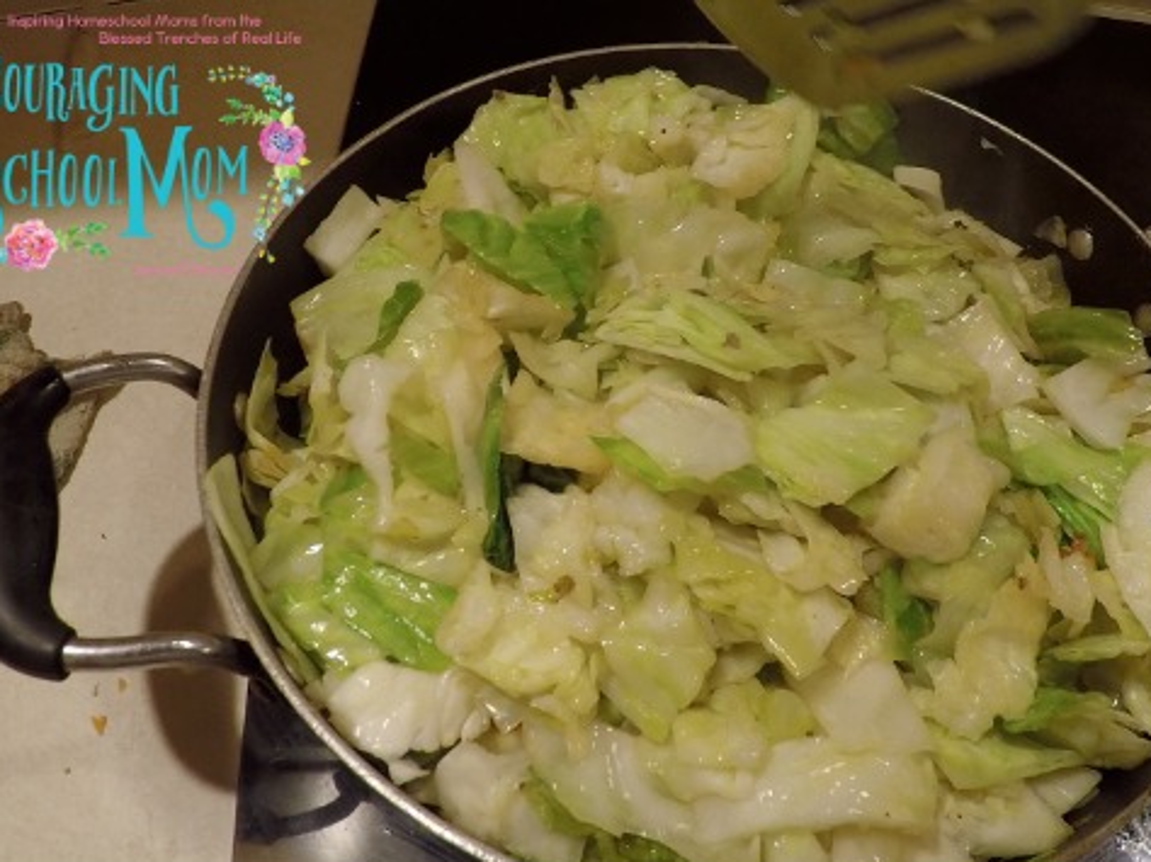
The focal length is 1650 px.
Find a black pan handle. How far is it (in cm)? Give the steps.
Position in the image: (30, 532)
Edge pixels: (18, 382), (69, 673)
Size in the image = sqrt((69 - 18)^2 + (673 - 382)^2) = 295 px
Physical size ≈ 8.1 cm
Distance from the camera = focal length * physical size / size in the image = 1650 * 8.1 / 295 = 45.3 cm
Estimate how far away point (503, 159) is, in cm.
54.2
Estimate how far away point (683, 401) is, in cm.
45.9
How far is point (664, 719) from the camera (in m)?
0.448
